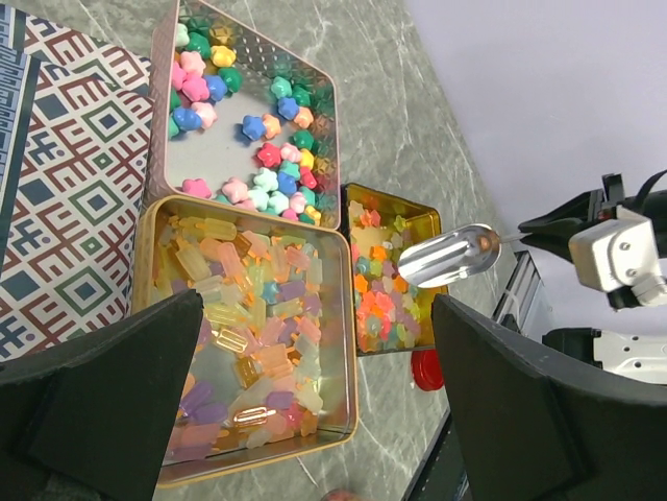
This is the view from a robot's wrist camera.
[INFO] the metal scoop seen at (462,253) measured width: 2.0 in.
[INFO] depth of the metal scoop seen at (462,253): 17.6 in.
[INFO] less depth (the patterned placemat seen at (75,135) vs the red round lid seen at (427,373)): The patterned placemat.
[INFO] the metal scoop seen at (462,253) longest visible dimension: 4.5 in.
